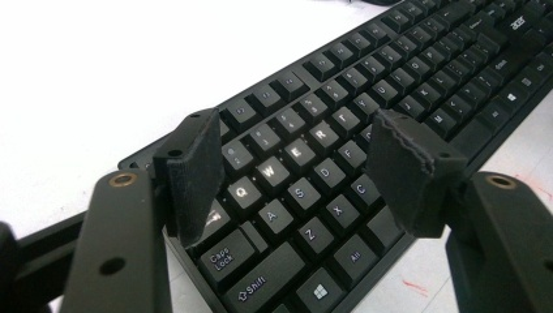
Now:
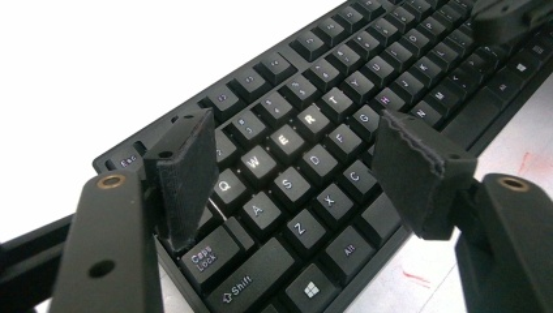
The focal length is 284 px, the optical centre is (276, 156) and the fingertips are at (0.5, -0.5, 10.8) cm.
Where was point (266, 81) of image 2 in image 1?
[281, 97]
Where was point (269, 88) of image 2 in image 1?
[283, 103]
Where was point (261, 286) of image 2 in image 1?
[274, 286]
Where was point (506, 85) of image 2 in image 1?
[498, 112]
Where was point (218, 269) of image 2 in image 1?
[234, 269]
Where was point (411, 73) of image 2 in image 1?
[413, 97]
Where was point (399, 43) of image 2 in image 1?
[403, 69]
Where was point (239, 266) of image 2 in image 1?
[253, 267]
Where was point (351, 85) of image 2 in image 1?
[358, 105]
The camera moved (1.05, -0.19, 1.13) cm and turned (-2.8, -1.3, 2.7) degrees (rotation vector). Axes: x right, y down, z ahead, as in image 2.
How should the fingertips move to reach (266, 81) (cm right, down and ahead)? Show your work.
In image 1: (281, 97)
Lens distortion: small
Without the rotation = (281, 97) rotated by (2.8, 1.3, -2.7) degrees = (284, 82)
Shift in x = 284 - 266 = 18 px
Pixels from centre = 284 - 276 = 8 px
Depth = (focal length * move right - pixels from centre * move ahead) / shift = (284 * 1.05 - 8 * 1.13) / 18 = (298.2 - 9.04) / 18 = 289.16 / 18 = 16.1 cm
Right of the camera = (x - centre x) * depth / focal length = (266 - 276) * 16.1 / 284 = -0.6 cm
Down from the camera = (y - centre y) * depth / focal length = (81 - 156) * 16.1 / 284 = -4.3 cm
Offset = (right, down, depth) - fingertips = (-0.6, -4.3, 16.1) - (0.5, -0.5, 10.8) = (-1.1, -3.8, 5.3) cm
If I closed now, would that point be between the fingertips? no
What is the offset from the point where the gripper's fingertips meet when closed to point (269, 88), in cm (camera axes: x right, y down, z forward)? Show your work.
In image 1: (283, 103)
Lens distortion: small
Without the rotation = (283, 103) rotated by (2.8, 1.3, -2.7) degrees = (287, 88)
Shift in x = 287 - 269 = 18 px
Pixels from centre = 287 - 276 = 11 px
Depth = (focal length * move right - pixels from centre * move ahead) / shift = (284 * 1.05 - 11 * 1.13) / 18 = (298.2 - 12.43) / 18 = 285.77 / 18 = 15.9 cm
Right of the camera = (x - centre x) * depth / focal length = (269 - 276) * 15.9 / 284 = -0.4 cm
Down from the camera = (y - centre y) * depth / focal length = (88 - 156) * 15.9 / 284 = -3.8 cm
Offset = (right, down, depth) - fingertips = (-0.4, -3.8, 15.9) - (0.5, -0.5, 10.8) = (-0.9, -3.3, 5.1) cm
If I closed now, would that point be between the fingertips? no
